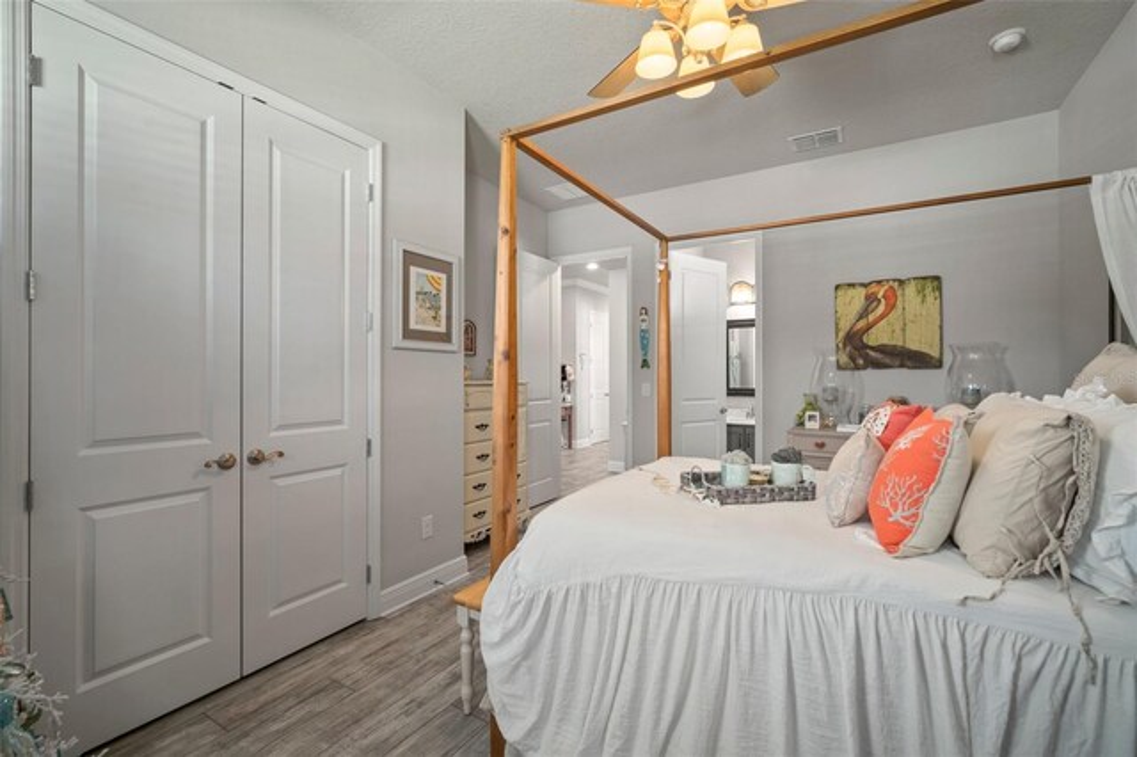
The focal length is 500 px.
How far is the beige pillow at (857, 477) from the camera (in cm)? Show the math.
Edges: (865, 429), (836, 527)
True span ≈ 29.6 cm
Span in the image = sqrt((865 - 836)^2 + (527 - 429)^2) = 102 px
Distance = focal length * true span / span in the image = 500 * 29.6 / 102 = 145.1 cm
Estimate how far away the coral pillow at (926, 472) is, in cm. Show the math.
Edges: (953, 405), (901, 557)
True span ≈ 39.3 cm
Span in the image = sqrt((953 - 901)^2 + (557 - 405)^2) = 161 px
Distance = focal length * true span / span in the image = 500 * 39.3 / 161 = 122.0 cm
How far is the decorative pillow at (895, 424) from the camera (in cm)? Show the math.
Edges: (922, 406), (882, 448)
True span ≈ 18.9 cm
Span in the image = sqrt((922 - 882)^2 + (448 - 406)^2) = 58 px
Distance = focal length * true span / span in the image = 500 * 18.9 / 58 = 162.9 cm
